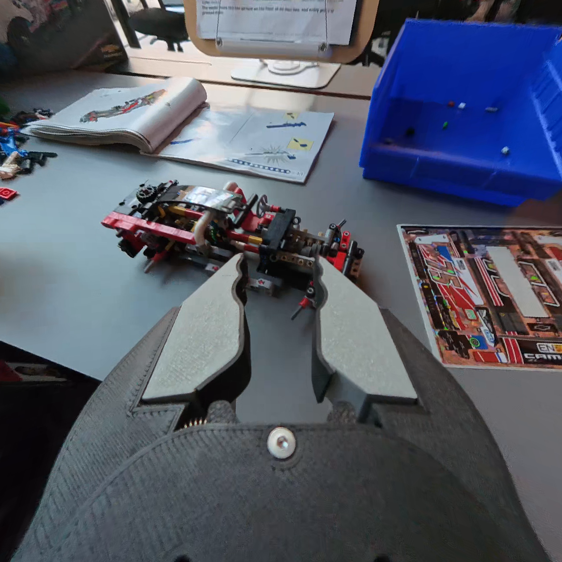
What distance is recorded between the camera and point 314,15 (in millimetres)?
396

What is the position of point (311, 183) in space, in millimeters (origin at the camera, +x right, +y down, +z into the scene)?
(42, -134, 324)

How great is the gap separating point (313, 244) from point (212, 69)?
61.4 cm

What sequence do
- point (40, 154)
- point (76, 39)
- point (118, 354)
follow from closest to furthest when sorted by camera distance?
point (118, 354) → point (40, 154) → point (76, 39)

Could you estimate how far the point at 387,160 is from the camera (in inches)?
11.06

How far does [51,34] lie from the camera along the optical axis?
0.538 m

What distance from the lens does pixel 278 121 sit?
412mm

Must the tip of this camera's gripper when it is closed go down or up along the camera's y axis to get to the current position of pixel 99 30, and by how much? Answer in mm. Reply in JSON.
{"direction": "up", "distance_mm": 592}

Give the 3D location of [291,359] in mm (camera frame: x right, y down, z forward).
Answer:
(9, 66, 199)

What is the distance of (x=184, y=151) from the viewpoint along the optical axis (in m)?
0.369

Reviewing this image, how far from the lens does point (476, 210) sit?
286 millimetres

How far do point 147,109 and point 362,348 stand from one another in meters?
0.487

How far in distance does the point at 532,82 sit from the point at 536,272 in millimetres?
323

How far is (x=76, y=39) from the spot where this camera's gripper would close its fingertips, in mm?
846

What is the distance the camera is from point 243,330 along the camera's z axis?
0.272 ft

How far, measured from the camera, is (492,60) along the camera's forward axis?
1.206 feet

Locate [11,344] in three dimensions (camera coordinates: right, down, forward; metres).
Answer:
(-0.244, 0.057, 0.214)

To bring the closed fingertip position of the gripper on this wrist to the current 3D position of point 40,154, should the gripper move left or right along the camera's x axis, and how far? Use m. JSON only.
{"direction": "left", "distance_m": 0.375}

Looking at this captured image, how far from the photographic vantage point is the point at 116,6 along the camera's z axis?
1721 mm

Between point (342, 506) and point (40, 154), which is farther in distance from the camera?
point (40, 154)

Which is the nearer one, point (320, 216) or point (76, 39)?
point (320, 216)

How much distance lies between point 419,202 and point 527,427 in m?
0.241

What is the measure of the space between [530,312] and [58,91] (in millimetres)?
898

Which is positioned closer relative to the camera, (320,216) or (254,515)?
(254,515)

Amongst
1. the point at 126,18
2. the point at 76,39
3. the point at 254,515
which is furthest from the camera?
the point at 126,18

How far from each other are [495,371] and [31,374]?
1.710 feet

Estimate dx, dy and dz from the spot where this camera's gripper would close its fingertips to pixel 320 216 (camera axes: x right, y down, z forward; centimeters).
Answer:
(4.9, -6.5, 13.7)
